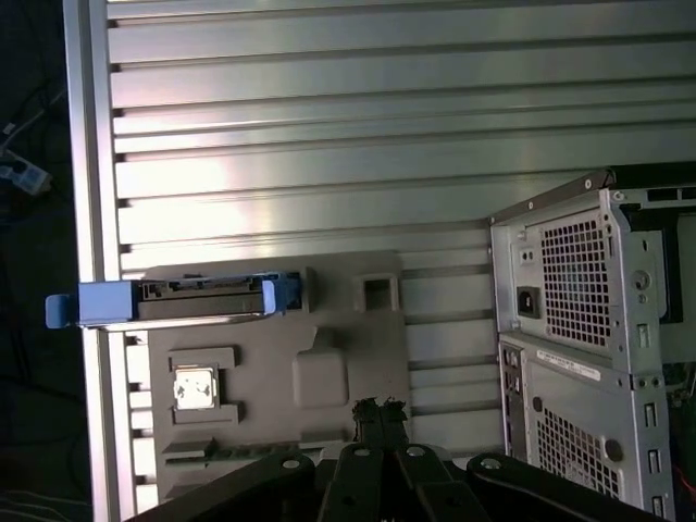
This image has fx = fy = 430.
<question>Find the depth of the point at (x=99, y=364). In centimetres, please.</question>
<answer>36.5cm</answer>
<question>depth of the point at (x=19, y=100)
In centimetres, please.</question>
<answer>115.8cm</answer>
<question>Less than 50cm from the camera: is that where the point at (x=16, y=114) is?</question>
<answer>no</answer>
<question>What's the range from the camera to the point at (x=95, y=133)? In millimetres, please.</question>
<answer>374mm</answer>
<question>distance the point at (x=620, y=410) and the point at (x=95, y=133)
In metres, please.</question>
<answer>0.436m</answer>
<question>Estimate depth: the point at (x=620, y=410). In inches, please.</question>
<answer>8.4in</answer>
